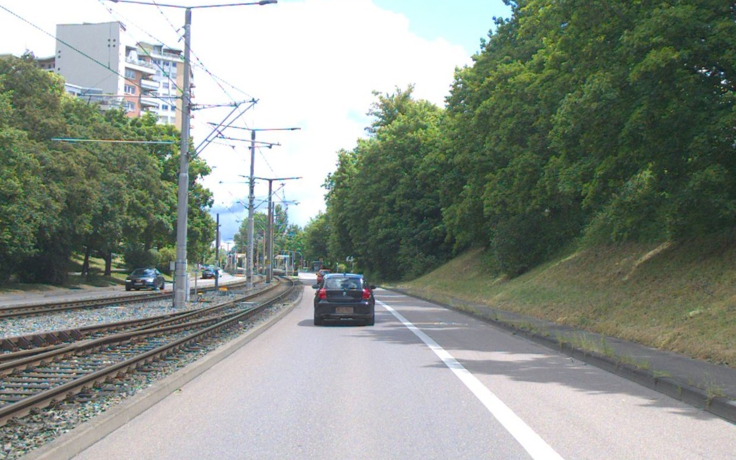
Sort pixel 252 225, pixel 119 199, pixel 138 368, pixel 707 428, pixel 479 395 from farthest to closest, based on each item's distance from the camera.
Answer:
pixel 252 225 → pixel 119 199 → pixel 138 368 → pixel 479 395 → pixel 707 428

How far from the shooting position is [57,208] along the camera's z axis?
49.4 metres

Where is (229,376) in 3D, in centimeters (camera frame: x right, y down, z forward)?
(-200, 201, 1384)

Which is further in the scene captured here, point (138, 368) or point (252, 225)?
point (252, 225)

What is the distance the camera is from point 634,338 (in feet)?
63.7

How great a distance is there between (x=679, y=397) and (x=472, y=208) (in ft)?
144

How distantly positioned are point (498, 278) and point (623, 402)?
126 feet

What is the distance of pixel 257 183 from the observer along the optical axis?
223 ft

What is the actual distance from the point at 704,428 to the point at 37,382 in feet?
28.8

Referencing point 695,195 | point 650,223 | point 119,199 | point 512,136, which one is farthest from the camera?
point 119,199

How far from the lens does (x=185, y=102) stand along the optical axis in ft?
118

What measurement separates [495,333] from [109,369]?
11.6 metres

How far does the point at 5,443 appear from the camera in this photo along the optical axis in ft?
27.4

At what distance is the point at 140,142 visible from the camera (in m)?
77.3

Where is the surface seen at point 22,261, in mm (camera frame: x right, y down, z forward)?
(-17746, 1552, 49902)

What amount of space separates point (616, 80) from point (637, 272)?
6.30 m

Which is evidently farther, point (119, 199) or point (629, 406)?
point (119, 199)

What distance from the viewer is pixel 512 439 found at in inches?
342

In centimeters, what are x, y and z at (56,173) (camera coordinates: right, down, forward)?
(-1706, -292, 5341)

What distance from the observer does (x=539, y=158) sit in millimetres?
44553

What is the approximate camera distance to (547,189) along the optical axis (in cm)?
3813

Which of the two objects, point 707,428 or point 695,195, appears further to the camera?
point 695,195

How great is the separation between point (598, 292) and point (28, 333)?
1607cm
